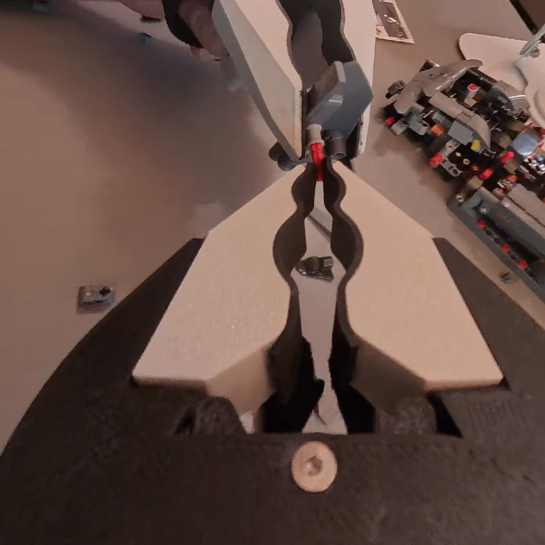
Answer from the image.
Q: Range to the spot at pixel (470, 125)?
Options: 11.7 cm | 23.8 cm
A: 23.8 cm
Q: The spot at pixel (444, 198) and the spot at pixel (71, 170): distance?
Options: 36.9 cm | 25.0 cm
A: 25.0 cm
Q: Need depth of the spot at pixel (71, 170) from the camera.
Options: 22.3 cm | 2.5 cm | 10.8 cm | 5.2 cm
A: 22.3 cm
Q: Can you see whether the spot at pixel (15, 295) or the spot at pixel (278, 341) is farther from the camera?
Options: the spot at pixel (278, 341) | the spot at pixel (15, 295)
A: the spot at pixel (15, 295)
